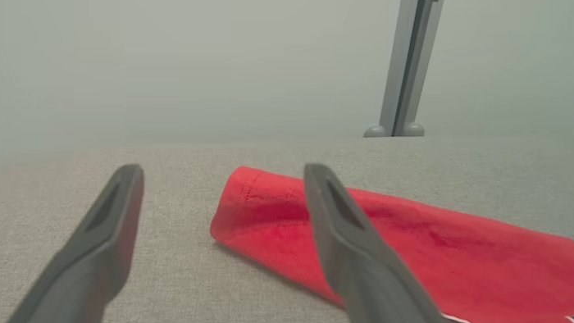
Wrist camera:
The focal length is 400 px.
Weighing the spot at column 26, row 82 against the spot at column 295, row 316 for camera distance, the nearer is the spot at column 295, row 316.
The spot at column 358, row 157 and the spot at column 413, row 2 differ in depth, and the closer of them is the spot at column 358, row 157.
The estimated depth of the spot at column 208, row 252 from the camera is 29.9 cm.
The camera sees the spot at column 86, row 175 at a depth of 39.2 cm.
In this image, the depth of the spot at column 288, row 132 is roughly 76.6 cm.
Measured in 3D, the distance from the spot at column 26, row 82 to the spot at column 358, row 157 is 60.1 cm.
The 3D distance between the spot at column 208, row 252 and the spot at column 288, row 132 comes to 48.7 cm.
